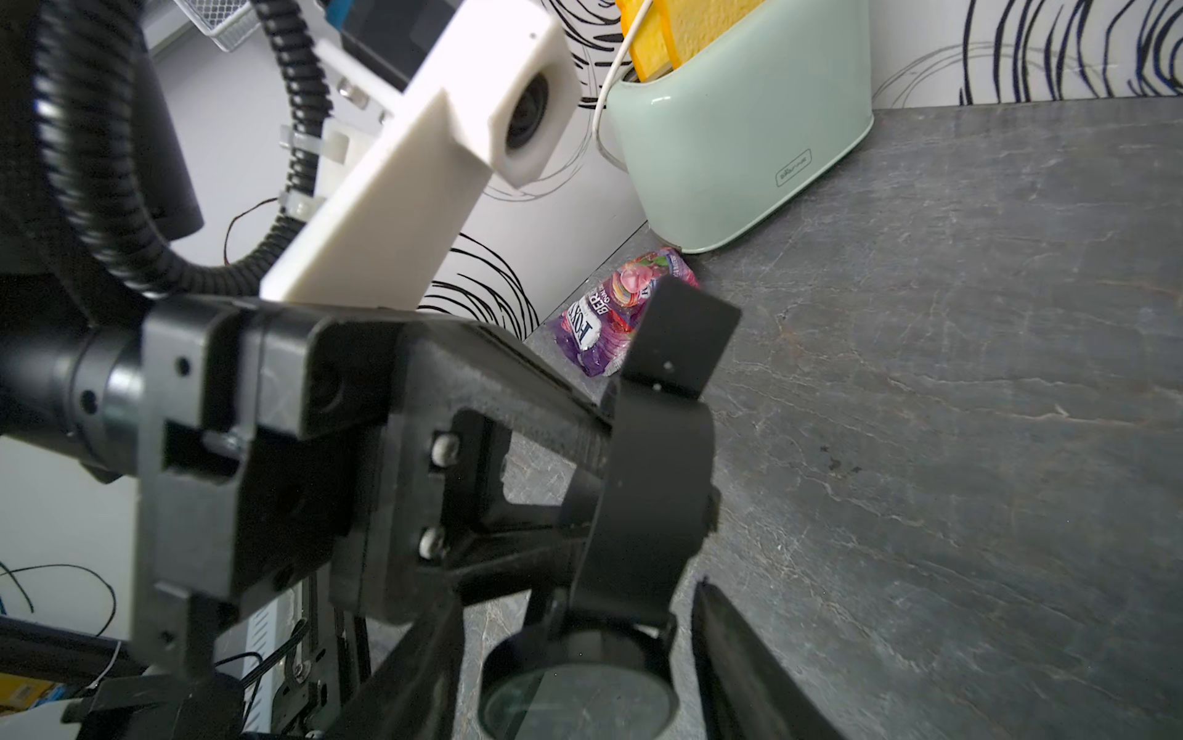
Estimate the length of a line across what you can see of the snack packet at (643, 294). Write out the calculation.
True size ≈ 14.0 cm
Endpoints: (570, 358), (683, 260)
Size in pixels = √((683 − 570)² + (358 − 260)²) = 150 px
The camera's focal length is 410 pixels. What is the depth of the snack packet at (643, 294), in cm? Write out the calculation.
Depth = focal length × true size ÷ size in pixels = 410 × 14.0 ÷ 150 = 38.3 cm
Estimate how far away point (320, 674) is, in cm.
34.1
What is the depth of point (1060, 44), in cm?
34.2
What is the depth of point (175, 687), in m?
0.233
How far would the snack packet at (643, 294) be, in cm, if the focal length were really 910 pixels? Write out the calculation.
Depth = focal length × true size ÷ size in pixels = 910 × 14.0 ÷ 150 = 84.9 cm
